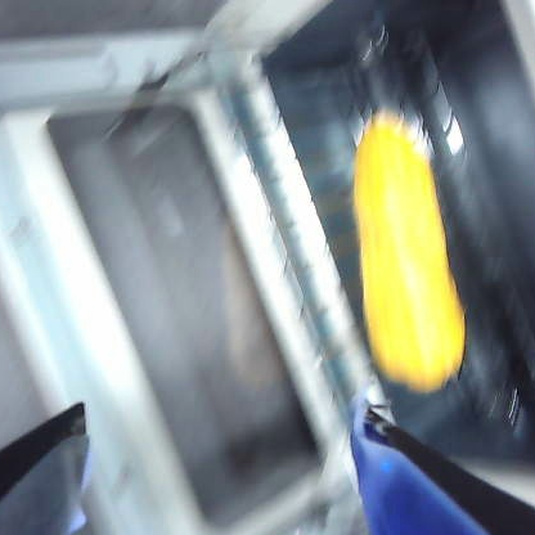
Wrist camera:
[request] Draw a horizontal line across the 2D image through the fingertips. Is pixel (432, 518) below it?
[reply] Yes.
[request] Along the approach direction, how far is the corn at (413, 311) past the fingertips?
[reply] That'd be 0.144 m.
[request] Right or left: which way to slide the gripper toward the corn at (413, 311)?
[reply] right
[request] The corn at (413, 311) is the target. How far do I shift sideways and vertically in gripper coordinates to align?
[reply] Go 0.091 m right and 0.031 m down.
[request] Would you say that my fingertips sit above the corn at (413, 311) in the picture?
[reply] No.
